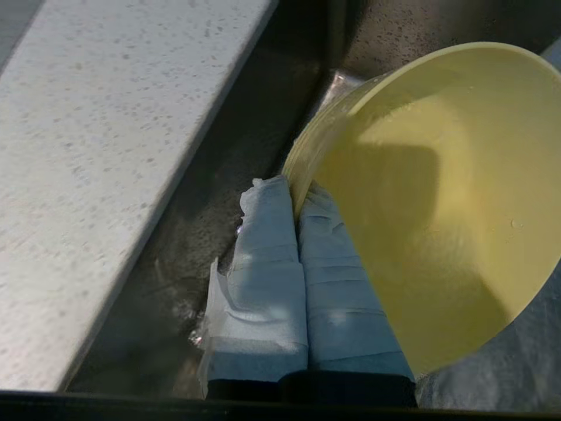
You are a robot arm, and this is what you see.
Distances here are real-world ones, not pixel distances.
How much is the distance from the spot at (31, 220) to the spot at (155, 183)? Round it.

9 cm.

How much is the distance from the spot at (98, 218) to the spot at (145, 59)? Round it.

11 cm.

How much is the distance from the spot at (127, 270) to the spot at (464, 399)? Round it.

38 cm.

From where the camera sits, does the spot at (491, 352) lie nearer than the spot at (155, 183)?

No.

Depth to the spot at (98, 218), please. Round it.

23 cm.

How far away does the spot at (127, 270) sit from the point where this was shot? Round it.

23 cm.

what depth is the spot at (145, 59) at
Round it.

25 cm.

